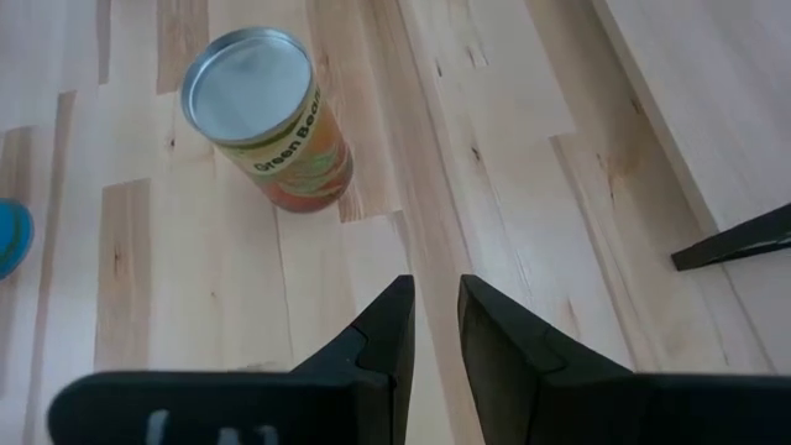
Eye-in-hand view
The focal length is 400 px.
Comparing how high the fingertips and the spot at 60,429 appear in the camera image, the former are higher.
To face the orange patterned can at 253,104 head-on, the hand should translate 3.2 in left and 1.7 in up.
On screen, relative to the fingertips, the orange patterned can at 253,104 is higher.
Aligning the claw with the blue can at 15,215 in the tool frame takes 11.4 in left and 1.5 in down.
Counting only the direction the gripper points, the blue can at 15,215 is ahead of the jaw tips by 6.9 in.
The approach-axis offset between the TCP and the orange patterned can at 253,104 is 4.1 in.
